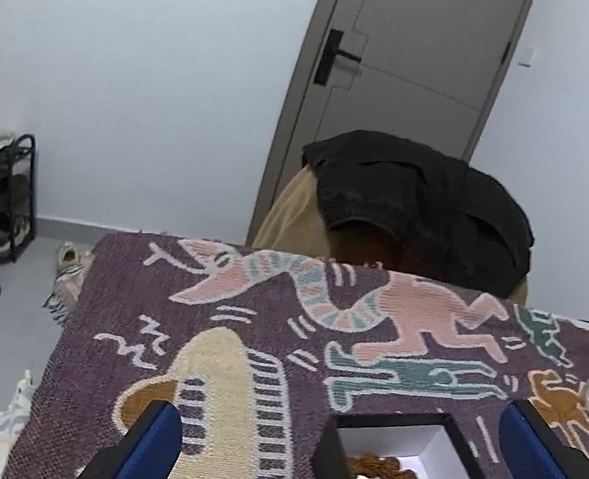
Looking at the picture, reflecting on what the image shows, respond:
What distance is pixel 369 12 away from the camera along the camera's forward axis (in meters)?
1.463

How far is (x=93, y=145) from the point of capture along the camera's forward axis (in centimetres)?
157.1

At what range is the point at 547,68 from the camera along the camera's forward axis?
133.8 cm

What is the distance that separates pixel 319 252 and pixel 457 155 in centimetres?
137.4

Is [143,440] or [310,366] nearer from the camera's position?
[143,440]

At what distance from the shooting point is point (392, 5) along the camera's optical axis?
145.3 centimetres

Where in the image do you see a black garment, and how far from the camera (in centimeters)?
[423,208], 73.8 centimeters

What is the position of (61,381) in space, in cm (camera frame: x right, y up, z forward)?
(-18.7, -10.5, 27.9)

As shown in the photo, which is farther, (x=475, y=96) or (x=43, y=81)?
(x=475, y=96)

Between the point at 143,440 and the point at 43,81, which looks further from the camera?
the point at 43,81

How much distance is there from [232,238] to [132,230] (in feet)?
1.508

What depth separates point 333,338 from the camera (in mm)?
440

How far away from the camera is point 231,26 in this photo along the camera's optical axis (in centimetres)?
144.7

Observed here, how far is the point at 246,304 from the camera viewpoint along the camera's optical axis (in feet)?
1.491

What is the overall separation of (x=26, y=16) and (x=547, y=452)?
6.310ft

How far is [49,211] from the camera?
1667 mm

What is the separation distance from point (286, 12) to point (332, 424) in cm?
155.2

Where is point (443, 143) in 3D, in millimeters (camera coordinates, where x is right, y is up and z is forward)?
(659, 446, 1766)
